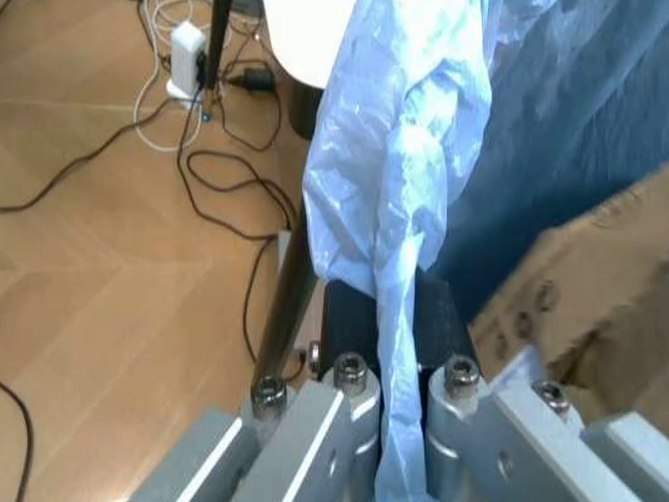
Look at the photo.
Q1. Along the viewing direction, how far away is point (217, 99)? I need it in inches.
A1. 50.2 inches

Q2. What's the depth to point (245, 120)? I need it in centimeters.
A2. 127.2 centimeters

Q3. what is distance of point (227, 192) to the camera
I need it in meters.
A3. 1.137 meters

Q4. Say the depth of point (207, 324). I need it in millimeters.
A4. 962 millimeters

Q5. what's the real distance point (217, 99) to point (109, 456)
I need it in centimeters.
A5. 81.6 centimeters

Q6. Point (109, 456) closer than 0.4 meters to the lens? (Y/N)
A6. N

